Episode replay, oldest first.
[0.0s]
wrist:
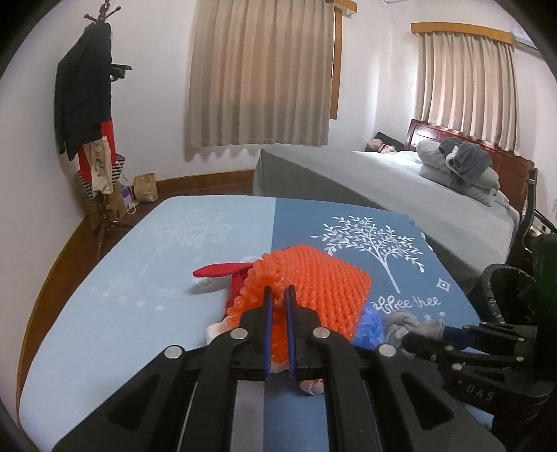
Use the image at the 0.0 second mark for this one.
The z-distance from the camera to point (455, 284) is twenty-six centimetres.
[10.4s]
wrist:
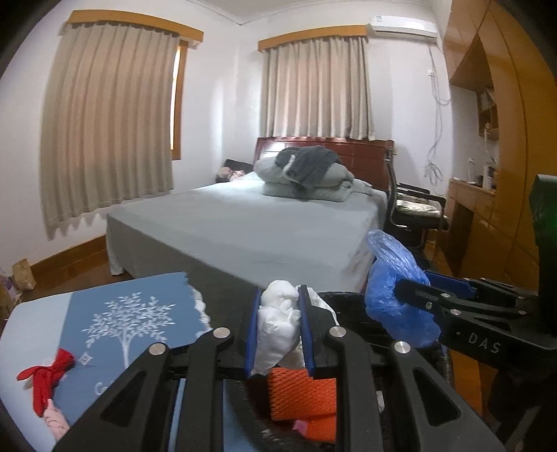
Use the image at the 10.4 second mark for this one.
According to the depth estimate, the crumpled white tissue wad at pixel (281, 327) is nine centimetres from the camera.
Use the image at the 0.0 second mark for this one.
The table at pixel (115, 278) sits twenty-three centimetres from the camera.
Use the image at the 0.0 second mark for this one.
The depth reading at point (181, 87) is one hundred forty-three centimetres.
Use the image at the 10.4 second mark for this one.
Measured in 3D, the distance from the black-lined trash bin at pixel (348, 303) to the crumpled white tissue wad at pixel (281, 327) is thirty-three centimetres.
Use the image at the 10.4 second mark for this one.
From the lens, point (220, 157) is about two hundred eighty-eight centimetres away.
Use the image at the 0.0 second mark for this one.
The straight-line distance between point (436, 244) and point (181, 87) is two hundred twelve centimetres.
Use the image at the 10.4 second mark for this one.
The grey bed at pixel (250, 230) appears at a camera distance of ninety-one centimetres.
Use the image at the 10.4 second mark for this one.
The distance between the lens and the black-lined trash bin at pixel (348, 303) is thirty-eight centimetres.
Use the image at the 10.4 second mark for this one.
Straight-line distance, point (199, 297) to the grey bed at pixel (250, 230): fifty-one centimetres.
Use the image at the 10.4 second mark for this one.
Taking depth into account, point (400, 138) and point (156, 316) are two hundred fifty-seven centimetres apart.
